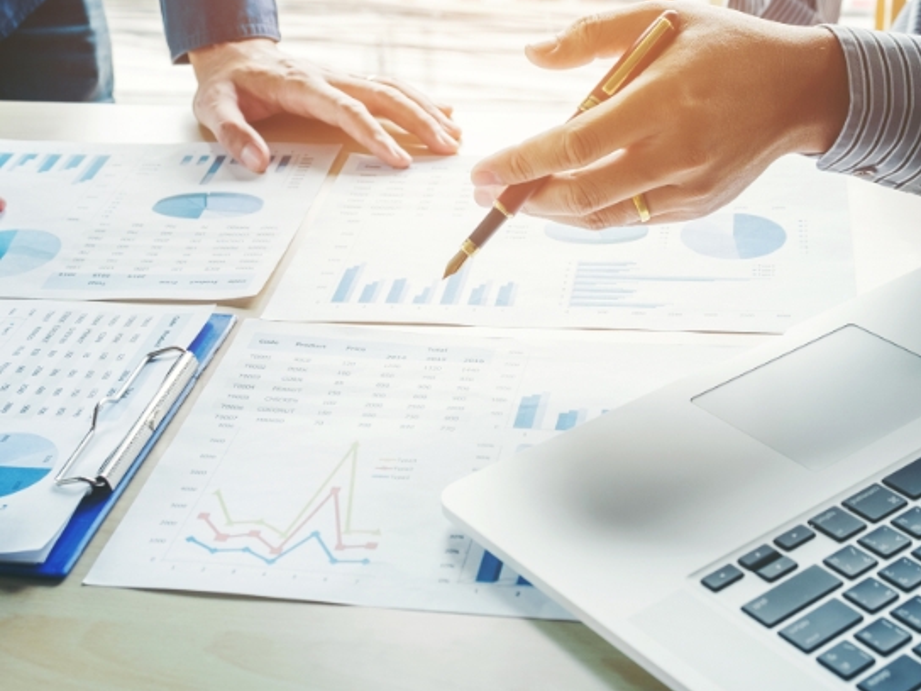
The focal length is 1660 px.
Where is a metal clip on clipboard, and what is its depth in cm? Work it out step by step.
Location: (139, 427)
Endpoints: (70, 485), (190, 351)
Apparent size = sqrt((190 - 70)**2 + (485 - 351)**2) = 180 px
Real size ~ 7.4 cm
Depth = focal length * real size / apparent size = 1660 * 7.4 / 180 = 68.2 cm
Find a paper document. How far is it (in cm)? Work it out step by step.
Location: (361, 464)
Endpoints: (97, 561), (727, 348)
Apparent size = sqrt((727 - 97)**2 + (561 - 348)**2) = 665 px
Real size ~ 26.8 cm
Depth = focal length * real size / apparent size = 1660 * 26.8 / 665 = 66.9 cm
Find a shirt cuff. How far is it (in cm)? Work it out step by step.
Location: (896, 107)
Endpoints: (884, 183), (906, 34)
Apparent size = sqrt((906 - 884)**2 + (183 - 34)**2) = 151 px
Real size ~ 6.8 cm
Depth = focal length * real size / apparent size = 1660 * 6.8 / 151 = 74.8 cm
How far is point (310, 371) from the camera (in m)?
0.73
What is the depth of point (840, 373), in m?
0.68
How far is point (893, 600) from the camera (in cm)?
55.8
